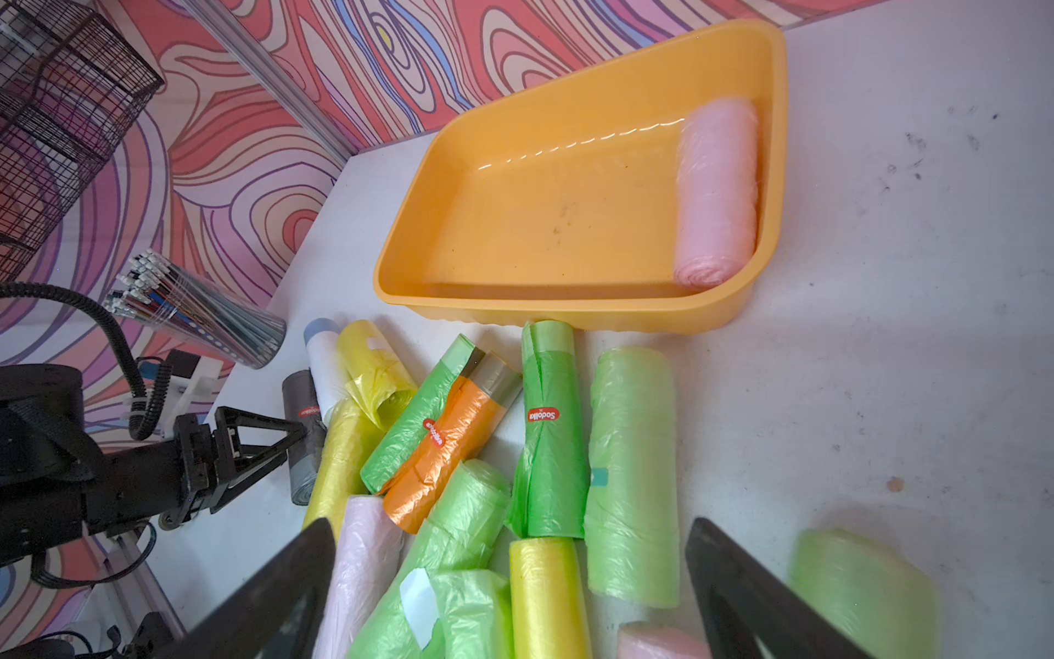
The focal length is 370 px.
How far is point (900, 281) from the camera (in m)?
0.23
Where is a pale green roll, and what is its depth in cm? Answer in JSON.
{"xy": [459, 531], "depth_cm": 25.6}
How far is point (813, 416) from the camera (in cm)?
22.4
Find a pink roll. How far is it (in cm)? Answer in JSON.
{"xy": [719, 135], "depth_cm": 28.4}
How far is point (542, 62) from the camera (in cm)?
50.5
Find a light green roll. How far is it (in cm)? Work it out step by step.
Location: (631, 506)
Edges: (591, 479), (676, 477)
Size in pixels = √((676 − 591)² + (479 − 477)²) = 85 px
Real size ≈ 5.0 cm
Distance from the camera = focal length × real size ÷ size in pixels = 370 × 5.0 ÷ 85 = 21.8 cm
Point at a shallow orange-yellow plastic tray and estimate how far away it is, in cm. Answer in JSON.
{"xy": [536, 225], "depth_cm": 40.7}
